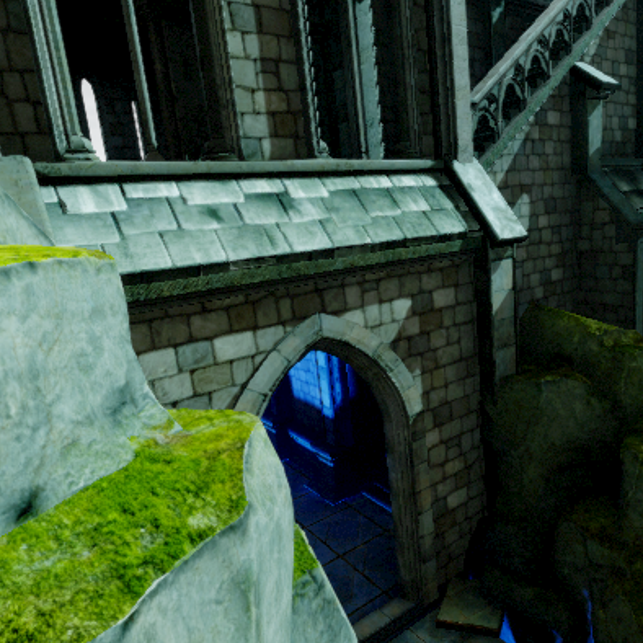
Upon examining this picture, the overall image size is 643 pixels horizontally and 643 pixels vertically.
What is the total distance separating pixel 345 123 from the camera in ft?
36.4

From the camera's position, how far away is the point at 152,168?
646cm

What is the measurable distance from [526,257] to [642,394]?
15.3ft

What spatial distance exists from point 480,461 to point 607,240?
6403 millimetres

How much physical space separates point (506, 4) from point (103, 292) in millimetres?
15152

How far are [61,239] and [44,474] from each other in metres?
3.94

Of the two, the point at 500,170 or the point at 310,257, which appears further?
the point at 500,170

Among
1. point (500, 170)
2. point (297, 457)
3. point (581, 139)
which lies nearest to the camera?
point (500, 170)

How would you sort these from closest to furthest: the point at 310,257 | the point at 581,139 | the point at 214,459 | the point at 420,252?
the point at 214,459
the point at 310,257
the point at 420,252
the point at 581,139

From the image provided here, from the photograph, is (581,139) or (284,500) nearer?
(284,500)

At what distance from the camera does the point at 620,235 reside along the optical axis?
11420mm

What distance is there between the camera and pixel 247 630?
2396mm

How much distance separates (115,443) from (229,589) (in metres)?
0.91

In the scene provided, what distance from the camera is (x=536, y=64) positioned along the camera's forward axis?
12126 millimetres

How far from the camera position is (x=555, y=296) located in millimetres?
12319

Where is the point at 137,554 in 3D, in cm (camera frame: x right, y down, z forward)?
(-71, 92, 216)

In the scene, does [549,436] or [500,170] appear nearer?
[549,436]

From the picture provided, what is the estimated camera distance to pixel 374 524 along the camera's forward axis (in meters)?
11.4

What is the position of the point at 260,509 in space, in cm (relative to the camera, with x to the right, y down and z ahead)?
(-29, 95, 268)

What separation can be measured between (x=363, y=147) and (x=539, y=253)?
5.81 m

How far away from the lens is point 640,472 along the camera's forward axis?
21.8ft

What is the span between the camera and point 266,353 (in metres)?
6.90

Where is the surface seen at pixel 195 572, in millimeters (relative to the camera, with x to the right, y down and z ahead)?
(-510, 1036, 2232)
